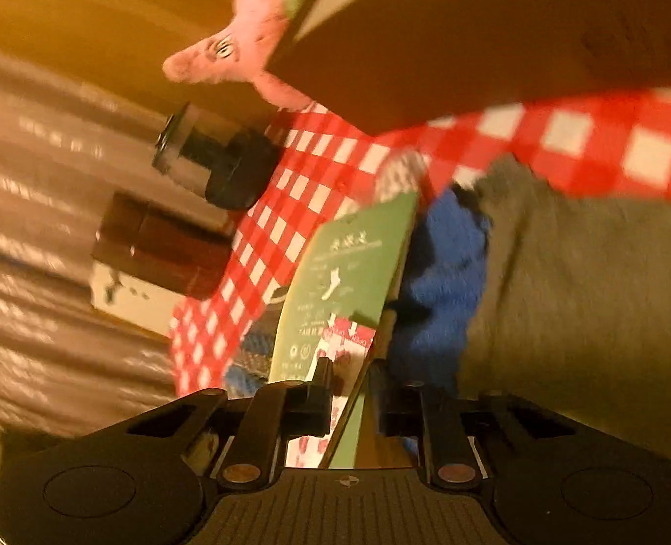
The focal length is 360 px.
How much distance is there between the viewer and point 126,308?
1.29 m

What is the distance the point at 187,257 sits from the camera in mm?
484

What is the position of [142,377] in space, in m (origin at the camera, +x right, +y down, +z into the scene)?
(-0.967, 0.518, 1.606)

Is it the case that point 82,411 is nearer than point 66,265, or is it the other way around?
point 66,265

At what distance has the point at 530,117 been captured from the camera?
18.9 centimetres

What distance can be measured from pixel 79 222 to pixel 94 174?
0.645 ft

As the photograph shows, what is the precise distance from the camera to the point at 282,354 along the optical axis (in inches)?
8.75

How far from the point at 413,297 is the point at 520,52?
146 millimetres

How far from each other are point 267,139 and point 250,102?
0.11 meters

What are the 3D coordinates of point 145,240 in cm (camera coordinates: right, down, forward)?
(-25.6, -4.5, 44.9)

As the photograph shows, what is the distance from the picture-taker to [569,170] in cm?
16.1

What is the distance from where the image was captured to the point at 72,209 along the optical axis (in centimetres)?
114.4

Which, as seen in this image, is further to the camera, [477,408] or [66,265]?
[66,265]

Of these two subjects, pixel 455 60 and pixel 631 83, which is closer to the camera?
pixel 631 83

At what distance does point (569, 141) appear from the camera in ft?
0.54

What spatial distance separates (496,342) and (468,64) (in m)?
0.16

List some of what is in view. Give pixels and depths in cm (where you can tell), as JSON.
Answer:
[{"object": "green card packet", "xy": [349, 278], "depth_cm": 20.9}, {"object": "blue cloth", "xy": [442, 283], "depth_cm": 17.7}, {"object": "grey cloth", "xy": [595, 308], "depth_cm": 11.6}, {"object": "pink patterned label", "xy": [344, 347]}]

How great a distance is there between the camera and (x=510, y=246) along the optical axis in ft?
0.49
